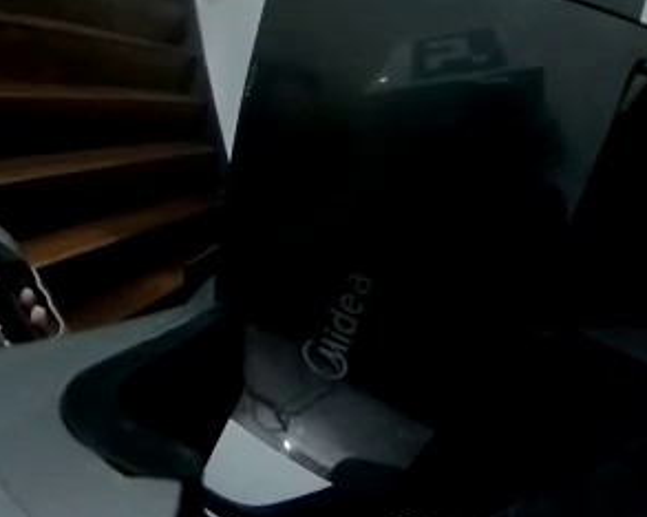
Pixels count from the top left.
1. depth of the point at (179, 54)
1.48 meters.
2. Is the point at (182, 204) at a shallower depth than the point at (87, 226)?
No.
3. What's the depth of the point at (177, 142) in this frame?
1.62 meters.
